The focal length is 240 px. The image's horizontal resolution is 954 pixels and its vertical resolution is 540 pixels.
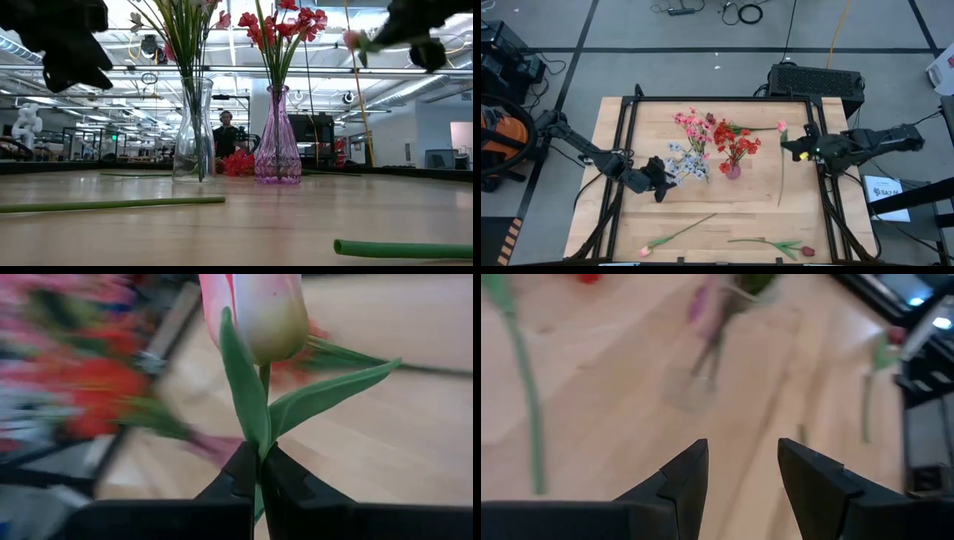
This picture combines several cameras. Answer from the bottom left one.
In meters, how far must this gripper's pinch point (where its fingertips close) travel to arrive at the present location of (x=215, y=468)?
0.331

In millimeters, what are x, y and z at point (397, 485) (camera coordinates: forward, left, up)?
(248, -168, -81)

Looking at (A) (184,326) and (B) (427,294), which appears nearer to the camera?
(B) (427,294)

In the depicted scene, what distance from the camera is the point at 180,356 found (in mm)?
687

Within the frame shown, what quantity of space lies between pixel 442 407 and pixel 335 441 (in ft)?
0.379

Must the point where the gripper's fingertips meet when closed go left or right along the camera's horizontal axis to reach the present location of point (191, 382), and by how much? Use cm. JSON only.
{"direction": "left", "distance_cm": 12.3}

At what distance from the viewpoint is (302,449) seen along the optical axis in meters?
0.334

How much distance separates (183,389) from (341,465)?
424 mm

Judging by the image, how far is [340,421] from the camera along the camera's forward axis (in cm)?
31.5

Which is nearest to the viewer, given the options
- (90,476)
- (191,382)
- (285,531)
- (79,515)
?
(79,515)

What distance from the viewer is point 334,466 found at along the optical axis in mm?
297

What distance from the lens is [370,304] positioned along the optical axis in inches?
14.08

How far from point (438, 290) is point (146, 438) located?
0.631 meters

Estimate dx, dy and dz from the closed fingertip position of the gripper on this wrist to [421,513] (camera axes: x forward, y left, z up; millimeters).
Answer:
(-74, -17, 3)

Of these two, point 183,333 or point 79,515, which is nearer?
point 79,515

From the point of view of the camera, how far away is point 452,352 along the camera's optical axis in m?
0.264

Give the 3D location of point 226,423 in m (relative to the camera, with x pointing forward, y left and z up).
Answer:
(0.452, 0.021, -0.027)

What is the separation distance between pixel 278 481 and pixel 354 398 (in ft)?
0.931

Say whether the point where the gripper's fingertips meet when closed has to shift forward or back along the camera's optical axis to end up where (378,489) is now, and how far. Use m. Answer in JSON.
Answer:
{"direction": "forward", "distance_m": 0.149}

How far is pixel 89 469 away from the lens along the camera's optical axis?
27.96 inches

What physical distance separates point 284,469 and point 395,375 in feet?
0.946

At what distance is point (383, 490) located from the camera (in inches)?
10.03

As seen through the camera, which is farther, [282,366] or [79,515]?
[282,366]

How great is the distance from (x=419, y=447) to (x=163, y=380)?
61.3cm

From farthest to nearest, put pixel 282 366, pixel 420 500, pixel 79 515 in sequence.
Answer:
pixel 282 366 → pixel 420 500 → pixel 79 515

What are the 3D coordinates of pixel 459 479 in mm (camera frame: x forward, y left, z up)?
(221, -208, -67)

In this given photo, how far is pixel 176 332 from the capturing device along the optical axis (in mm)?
754
